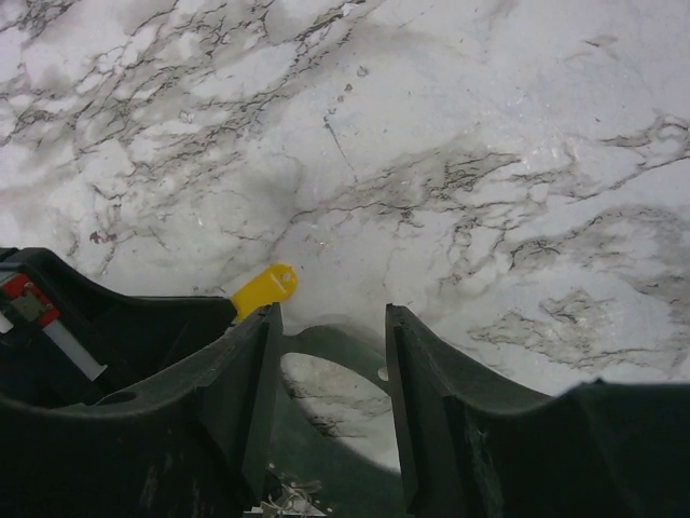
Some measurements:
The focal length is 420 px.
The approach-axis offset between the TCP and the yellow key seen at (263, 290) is eight centimetres.
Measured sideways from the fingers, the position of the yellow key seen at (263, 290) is five centimetres to the left.
